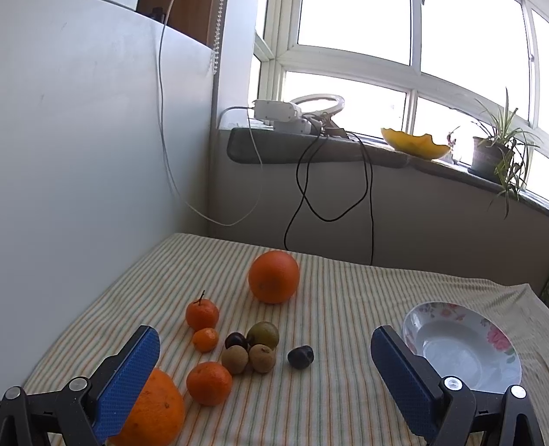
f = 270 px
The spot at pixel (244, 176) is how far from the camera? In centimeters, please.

62.0cm

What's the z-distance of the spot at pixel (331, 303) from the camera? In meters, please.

0.339m

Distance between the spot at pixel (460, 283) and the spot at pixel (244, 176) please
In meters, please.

0.518m

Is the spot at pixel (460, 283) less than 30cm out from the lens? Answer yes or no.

No

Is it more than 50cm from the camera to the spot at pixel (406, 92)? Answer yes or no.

Yes

